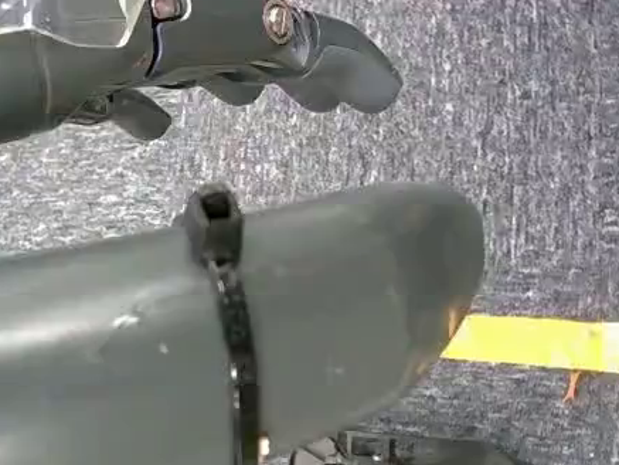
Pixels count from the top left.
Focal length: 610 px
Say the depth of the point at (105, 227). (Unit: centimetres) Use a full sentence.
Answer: In camera coordinates, the point at (105, 227) has a depth of 81 cm.
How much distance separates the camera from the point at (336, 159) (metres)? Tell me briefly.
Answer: The depth of the point at (336, 159) is 0.71 m.
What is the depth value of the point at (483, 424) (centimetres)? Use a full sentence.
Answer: In this image, the depth of the point at (483, 424) is roughly 60 cm.
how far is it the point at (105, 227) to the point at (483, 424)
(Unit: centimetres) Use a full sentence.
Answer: The actual distance between the point at (105, 227) and the point at (483, 424) is close to 53 cm.
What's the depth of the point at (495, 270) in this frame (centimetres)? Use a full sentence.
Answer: Seen from the camera, the point at (495, 270) lies at a depth of 62 cm.
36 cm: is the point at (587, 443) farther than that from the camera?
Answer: yes
